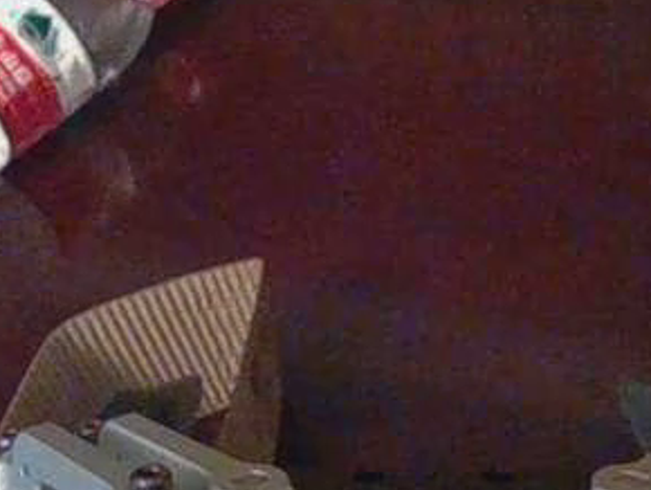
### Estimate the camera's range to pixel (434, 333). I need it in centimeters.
29.6 cm

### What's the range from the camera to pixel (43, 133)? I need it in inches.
16.0 in

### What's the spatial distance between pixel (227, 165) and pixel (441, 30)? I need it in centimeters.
13.3 cm

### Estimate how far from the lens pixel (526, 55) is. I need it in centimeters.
40.6 cm

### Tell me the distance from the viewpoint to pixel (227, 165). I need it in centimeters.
38.6 cm

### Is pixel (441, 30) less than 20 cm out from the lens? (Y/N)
N

